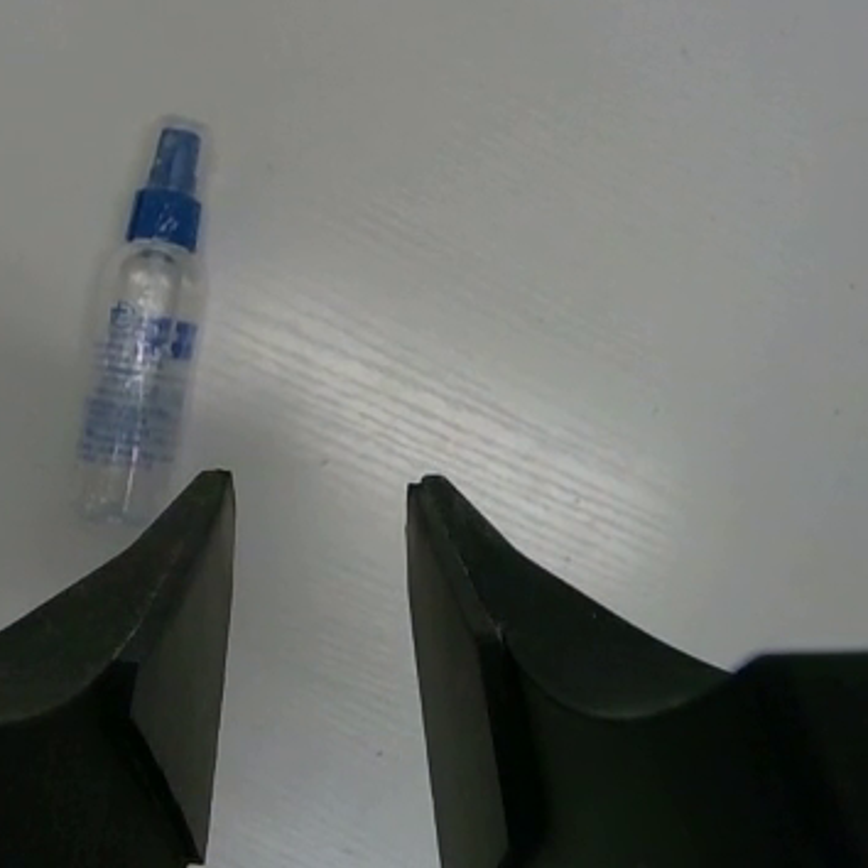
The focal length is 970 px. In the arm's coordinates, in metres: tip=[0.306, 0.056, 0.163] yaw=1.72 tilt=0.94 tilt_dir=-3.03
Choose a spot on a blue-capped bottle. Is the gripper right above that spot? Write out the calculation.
Blue-capped bottle: at (148, 337)
Spot straight below the gripper: (295, 462)
Gap right in the image ≈ -0.046 m
Gap up in the image ≈ 0.040 m
Image right, in the arm's axes = (cos(yaw), sin(yaw)) = (cos(1.72), sin(1.72)) = (-0.149, 0.989)
Image up, in the arm's axes = (-sin(yaw), cos(yaw)) = (-0.989, -0.149)
Move = gap right * image right + gap up * image up = -0.046 * (-0.149, 0.989) + 0.040 * (-0.989, -0.149) = (-0.033, -0.051) m
Target = tip + move = (0.306, 0.056) + (-0.033, -0.051) = (0.273, 0.005) m
Distance to move = sqrt((-0.033)^2 + (-0.051)^2) = 0.061 m
Lined up (within 0.02 m)? 0.061 >= 0.02, so no
